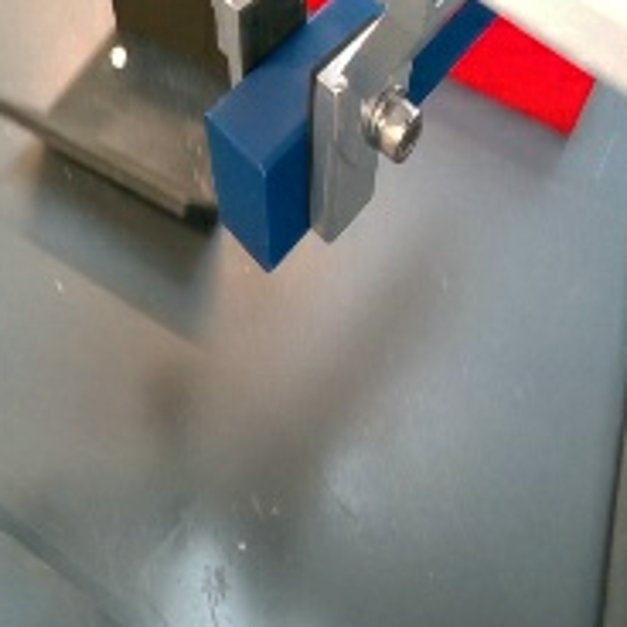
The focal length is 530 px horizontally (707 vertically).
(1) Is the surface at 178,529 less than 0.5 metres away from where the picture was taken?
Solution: yes
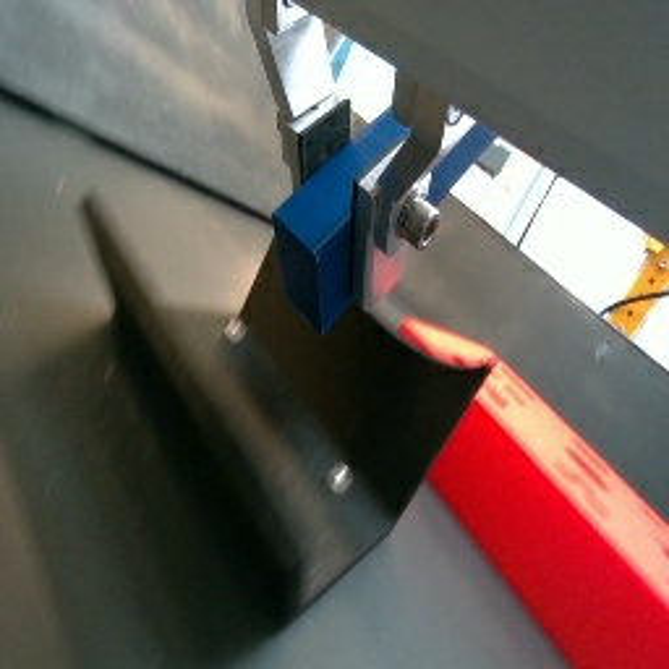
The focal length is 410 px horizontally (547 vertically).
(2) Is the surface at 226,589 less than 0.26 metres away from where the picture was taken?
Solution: yes
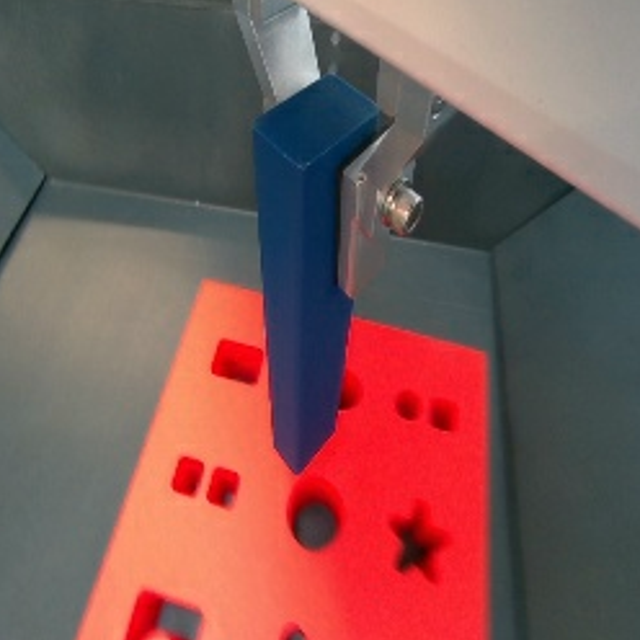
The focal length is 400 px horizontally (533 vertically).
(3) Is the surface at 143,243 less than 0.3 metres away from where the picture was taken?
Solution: no
